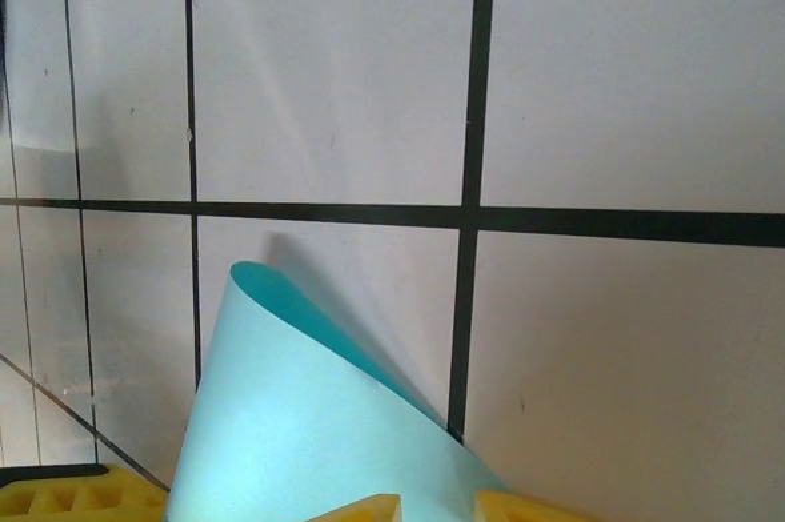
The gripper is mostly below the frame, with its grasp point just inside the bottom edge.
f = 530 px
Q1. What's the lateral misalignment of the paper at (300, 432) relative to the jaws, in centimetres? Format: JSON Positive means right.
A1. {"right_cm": -3.1}

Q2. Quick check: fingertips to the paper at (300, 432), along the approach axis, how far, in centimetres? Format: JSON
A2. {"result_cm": 2.8}

